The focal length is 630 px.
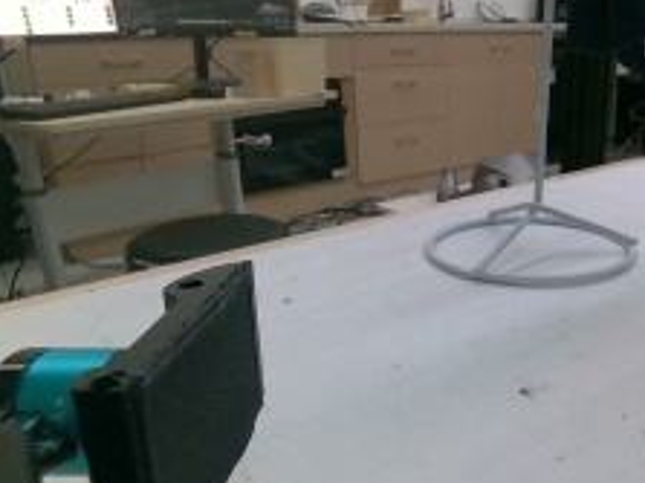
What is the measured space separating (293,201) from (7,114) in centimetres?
162.9

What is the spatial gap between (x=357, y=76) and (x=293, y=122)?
1.245ft

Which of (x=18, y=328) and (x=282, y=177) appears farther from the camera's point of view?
(x=282, y=177)

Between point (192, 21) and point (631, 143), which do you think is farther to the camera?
point (631, 143)

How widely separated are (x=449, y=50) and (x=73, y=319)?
10.200 feet

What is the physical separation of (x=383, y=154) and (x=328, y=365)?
9.578 ft

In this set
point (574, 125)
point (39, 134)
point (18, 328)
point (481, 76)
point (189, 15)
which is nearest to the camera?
point (18, 328)

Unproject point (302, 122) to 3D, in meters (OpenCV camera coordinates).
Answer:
(-0.079, -0.537, 2.928)

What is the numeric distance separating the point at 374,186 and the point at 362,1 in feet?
2.932

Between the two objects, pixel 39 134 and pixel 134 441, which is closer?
pixel 134 441

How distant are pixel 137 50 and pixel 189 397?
8.554 feet

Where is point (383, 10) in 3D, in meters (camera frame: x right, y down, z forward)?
(0.304, -1.121, 3.078)

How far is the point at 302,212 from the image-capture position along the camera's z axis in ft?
9.830

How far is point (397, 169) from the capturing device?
3.201 metres

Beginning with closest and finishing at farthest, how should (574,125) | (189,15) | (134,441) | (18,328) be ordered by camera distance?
(134,441) → (18,328) → (574,125) → (189,15)

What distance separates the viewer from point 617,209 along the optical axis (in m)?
0.480

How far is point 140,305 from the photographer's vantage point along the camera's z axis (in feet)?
1.189

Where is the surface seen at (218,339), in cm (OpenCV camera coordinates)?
(-1.4, 1.4, 9.0)

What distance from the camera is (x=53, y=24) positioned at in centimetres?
164.0

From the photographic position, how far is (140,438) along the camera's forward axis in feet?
0.237

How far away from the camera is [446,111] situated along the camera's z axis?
326.4cm

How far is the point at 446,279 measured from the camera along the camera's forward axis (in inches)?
14.39

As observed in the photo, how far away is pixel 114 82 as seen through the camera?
2481mm
